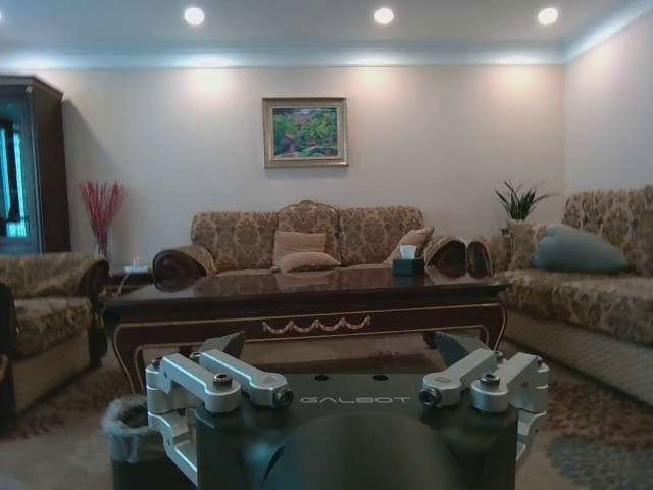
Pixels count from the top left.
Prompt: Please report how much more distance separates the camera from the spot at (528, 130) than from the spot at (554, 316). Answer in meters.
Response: 1.95

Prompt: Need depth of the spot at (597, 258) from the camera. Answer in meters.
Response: 2.17

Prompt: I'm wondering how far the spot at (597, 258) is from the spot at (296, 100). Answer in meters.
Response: 2.76

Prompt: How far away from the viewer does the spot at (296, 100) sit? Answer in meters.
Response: 3.74

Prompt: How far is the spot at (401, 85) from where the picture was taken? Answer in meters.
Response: 3.84

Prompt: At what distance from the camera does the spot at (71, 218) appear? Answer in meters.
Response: 3.63

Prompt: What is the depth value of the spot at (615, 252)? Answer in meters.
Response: 2.17

